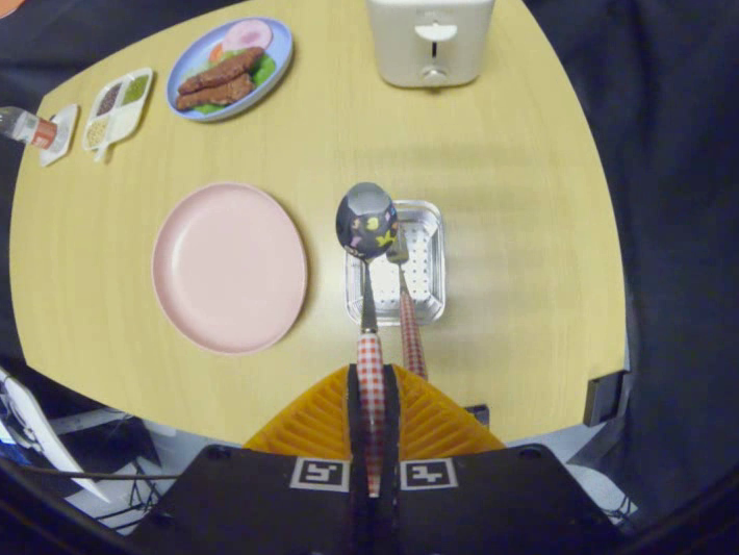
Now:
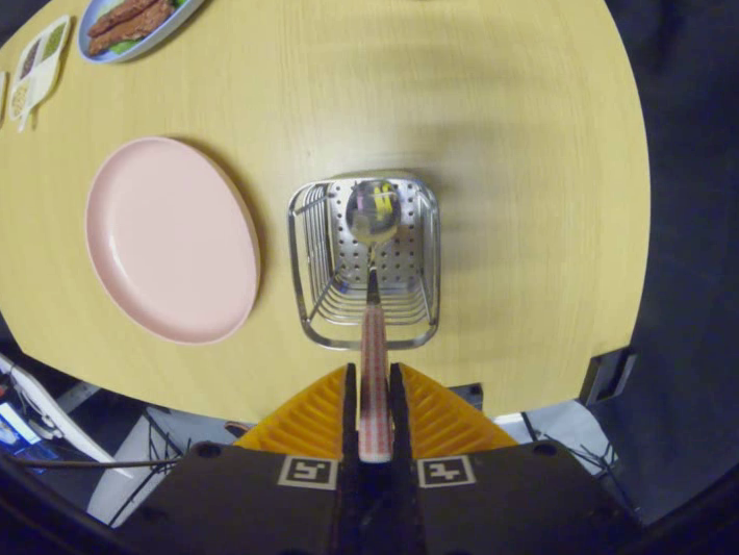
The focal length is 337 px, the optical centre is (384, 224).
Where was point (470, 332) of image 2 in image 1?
[477, 358]
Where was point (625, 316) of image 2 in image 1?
[613, 341]
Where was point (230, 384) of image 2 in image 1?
[252, 404]
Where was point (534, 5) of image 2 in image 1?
[517, 98]
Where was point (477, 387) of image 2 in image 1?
[483, 408]
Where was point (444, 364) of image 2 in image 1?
[454, 386]
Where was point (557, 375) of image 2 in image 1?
[558, 398]
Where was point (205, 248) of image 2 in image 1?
[260, 274]
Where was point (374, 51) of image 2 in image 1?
[402, 137]
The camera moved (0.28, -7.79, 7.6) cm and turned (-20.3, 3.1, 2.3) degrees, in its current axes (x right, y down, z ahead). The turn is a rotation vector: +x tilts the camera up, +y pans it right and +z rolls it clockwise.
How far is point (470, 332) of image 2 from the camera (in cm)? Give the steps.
Match in image 1: (477, 358)
Lens distortion: too large to triangulate
Depth: about 27.4 cm
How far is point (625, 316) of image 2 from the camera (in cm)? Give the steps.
Match in image 1: (613, 341)
Lens distortion: too large to triangulate
Depth: about 26.8 cm
